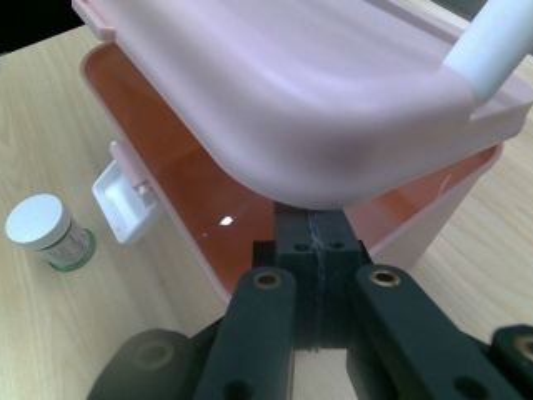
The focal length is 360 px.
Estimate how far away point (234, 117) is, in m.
0.088
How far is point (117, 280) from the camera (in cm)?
28.2
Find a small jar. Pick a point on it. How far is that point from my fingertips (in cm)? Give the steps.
Where the fingertips would meet: pixel (299, 220), depth ≈ 11.2 cm
Small jar: pixel (42, 229), depth ≈ 25.0 cm
Forward = object depth - fingertip depth = 25.0 - 11.2 = 13.8 cm
Right of the fingertips ≈ -16.7 cm
Down from the fingertips ≈ 1.4 cm
Distance = √(forward² + right² + down²) = √(13.8² + (-16.7)² + 1.4²) = 21.7 cm
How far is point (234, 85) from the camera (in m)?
0.086
